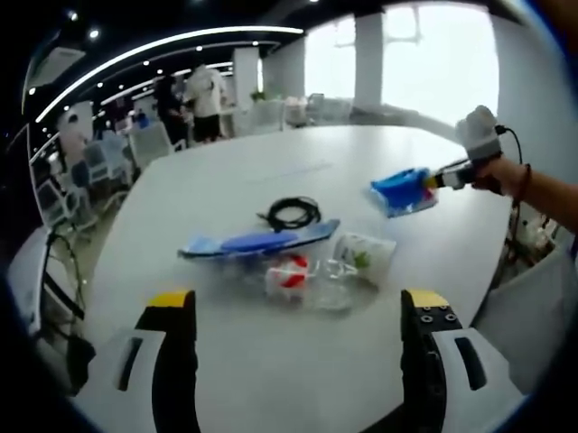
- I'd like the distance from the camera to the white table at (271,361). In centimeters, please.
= 16.9
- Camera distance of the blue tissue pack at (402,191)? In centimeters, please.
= 29.4
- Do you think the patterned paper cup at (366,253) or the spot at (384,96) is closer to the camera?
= patterned paper cup at (366,253)
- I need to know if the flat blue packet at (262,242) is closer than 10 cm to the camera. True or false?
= False.
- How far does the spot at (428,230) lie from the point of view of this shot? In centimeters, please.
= 34.5
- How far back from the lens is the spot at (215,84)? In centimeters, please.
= 190.1
